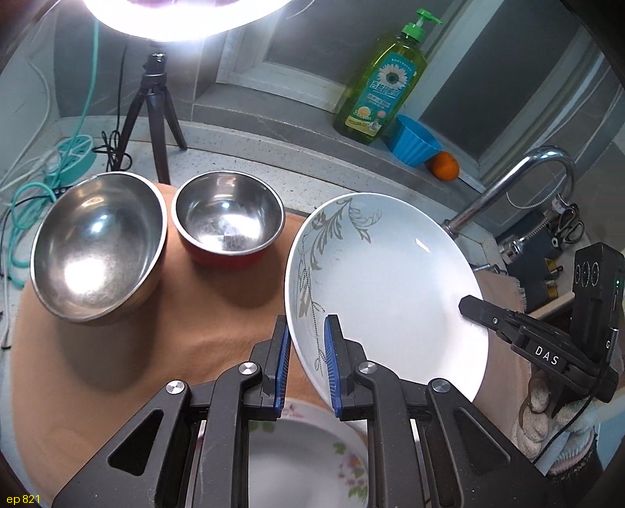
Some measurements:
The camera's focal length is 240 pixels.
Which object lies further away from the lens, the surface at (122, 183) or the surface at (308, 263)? the surface at (122, 183)
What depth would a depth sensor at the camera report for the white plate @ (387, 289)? 173 mm
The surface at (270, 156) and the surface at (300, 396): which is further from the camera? the surface at (270, 156)
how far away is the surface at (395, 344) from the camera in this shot 158 mm
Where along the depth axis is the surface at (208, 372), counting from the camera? 185 mm
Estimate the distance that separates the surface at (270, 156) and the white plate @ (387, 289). 317 mm
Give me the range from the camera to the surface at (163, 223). 165 mm
